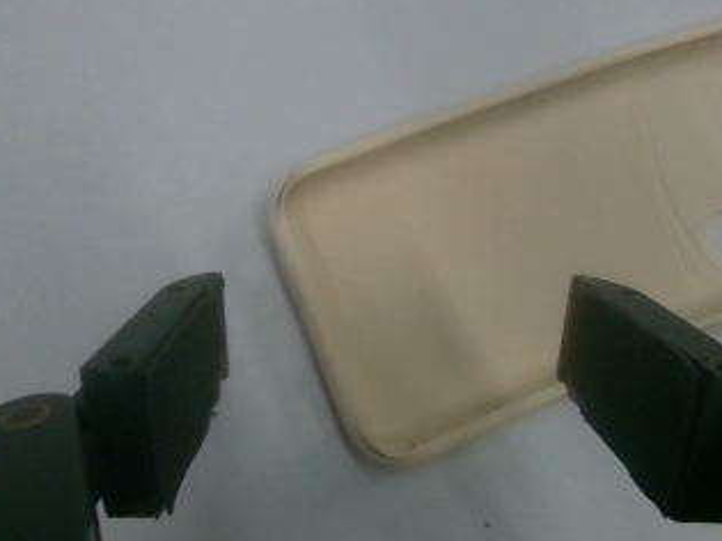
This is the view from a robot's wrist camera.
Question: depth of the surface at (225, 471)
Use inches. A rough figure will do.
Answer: 5

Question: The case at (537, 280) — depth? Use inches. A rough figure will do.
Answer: 6

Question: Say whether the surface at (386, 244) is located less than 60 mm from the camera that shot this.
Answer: no

